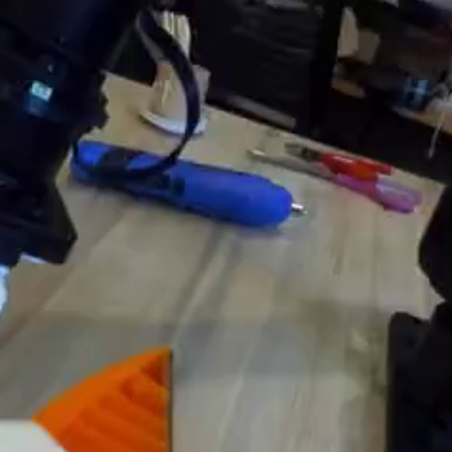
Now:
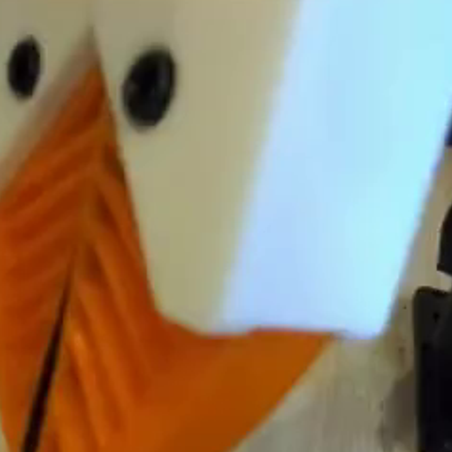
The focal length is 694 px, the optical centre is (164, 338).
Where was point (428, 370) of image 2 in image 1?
[399, 394]
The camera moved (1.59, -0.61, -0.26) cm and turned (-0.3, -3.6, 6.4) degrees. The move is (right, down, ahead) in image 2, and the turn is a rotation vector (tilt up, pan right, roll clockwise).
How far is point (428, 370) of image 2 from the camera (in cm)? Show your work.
Match in image 1: (399, 394)
Lens distortion: small
Without the rotation = (399, 394) rotated by (0.3, 3.6, -6.4) degrees = (453, 362)
Shift in x = 453 - 428 = 25 px
Pixels from centre = 453 - 164 = 289 px
Depth = (focal length × move right - pixels from centre × move ahead) / shift = (694 × 1.59 - 289 × (-0.26)) / 25 = (1103.46 - (-75.14)) / 25 = 1178.6 / 25 = 47.1 cm
